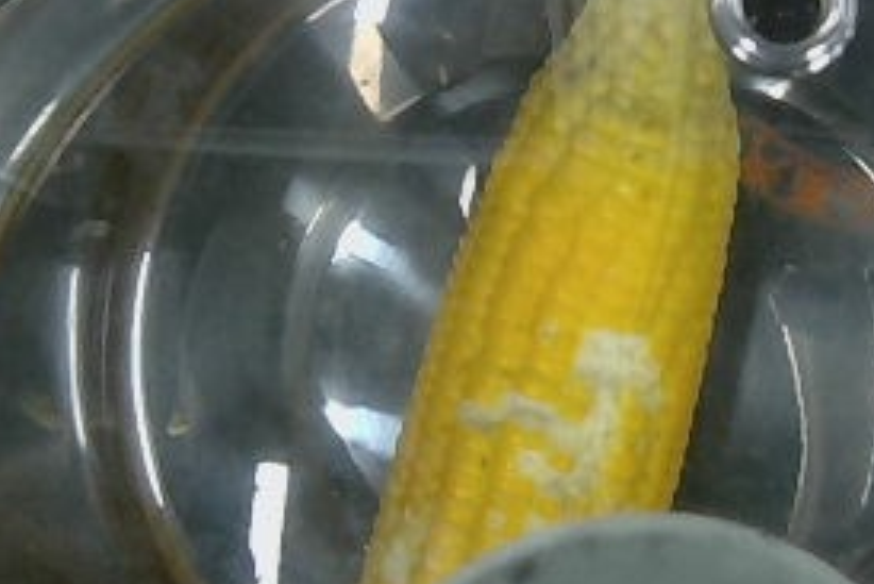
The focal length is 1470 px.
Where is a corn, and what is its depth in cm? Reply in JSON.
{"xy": [550, 410], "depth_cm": 23.8}
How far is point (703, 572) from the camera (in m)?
0.165
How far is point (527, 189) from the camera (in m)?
0.241
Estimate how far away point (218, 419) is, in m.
0.264
